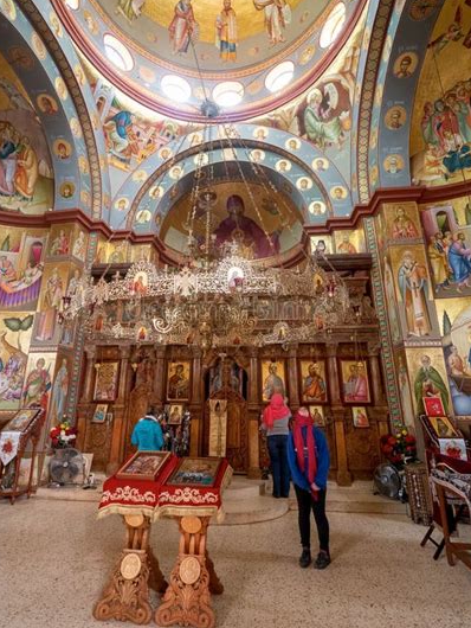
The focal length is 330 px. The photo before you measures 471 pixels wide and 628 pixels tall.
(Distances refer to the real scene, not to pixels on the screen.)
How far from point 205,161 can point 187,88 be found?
10.7 ft

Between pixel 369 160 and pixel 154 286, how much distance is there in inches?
278

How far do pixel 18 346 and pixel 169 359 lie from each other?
12.5ft

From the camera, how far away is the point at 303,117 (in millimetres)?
10536

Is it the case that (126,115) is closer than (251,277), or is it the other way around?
(251,277)

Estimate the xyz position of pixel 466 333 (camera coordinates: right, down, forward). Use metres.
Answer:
(4.95, 0.41, 7.22)

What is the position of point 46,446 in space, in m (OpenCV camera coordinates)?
(-4.20, 2.92, 7.49)

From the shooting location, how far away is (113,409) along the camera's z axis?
8735 mm

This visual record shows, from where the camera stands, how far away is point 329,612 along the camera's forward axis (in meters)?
2.98

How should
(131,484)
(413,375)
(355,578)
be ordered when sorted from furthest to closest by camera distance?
(413,375) → (355,578) → (131,484)

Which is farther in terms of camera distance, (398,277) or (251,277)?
(398,277)

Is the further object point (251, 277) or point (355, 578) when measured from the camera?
point (251, 277)

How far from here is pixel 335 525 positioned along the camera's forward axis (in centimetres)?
527

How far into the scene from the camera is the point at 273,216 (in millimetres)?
13075

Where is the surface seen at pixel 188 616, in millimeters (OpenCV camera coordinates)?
(-375, 2405, 2751)

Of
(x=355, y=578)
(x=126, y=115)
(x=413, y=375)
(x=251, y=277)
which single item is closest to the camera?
(x=355, y=578)

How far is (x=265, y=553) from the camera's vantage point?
416cm

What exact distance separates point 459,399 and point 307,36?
38.8 ft

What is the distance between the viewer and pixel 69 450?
7145 mm

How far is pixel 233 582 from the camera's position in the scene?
3.45 meters

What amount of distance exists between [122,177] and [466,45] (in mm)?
9745

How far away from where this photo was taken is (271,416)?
20.5 ft

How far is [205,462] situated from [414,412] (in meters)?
5.11
